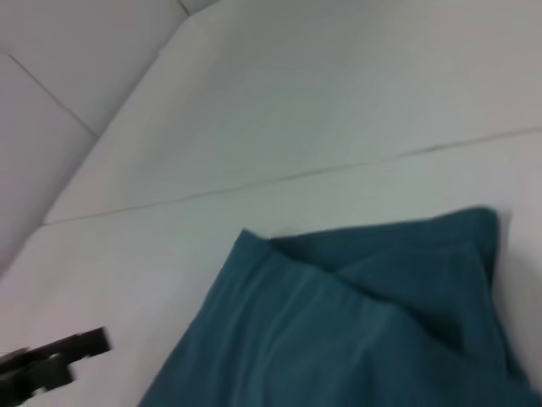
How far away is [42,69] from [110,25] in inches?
7.05

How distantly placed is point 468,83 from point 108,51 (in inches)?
31.33

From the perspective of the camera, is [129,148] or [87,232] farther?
[129,148]

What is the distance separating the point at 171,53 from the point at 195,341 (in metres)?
0.814

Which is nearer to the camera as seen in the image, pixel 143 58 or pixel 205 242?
pixel 205 242

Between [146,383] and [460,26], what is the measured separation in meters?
0.446

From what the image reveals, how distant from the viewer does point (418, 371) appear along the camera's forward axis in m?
0.249

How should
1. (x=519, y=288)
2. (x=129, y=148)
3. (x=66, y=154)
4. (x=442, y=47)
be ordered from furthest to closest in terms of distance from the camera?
(x=66, y=154) → (x=129, y=148) → (x=442, y=47) → (x=519, y=288)

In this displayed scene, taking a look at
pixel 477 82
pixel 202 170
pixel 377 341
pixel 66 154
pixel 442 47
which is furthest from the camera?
pixel 66 154

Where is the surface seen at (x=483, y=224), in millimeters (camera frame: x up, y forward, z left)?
(-12, 332, -133)

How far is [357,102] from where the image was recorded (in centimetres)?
53.1

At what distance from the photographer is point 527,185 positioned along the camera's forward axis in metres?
0.343

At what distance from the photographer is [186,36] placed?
1.074m

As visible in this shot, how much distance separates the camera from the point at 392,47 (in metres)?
0.563

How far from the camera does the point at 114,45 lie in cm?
104.3

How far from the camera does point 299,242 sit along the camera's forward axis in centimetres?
43.4

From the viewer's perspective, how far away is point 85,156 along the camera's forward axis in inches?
38.84

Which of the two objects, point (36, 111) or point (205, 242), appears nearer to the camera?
point (205, 242)

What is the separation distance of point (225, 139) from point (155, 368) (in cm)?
30.9

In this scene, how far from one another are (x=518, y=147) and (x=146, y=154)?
1.839ft

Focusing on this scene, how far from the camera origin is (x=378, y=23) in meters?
0.619

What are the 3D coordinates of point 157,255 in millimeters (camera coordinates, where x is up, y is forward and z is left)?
(-55, 572, 132)

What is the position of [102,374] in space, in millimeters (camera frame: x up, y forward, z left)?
(-160, 491, 164)
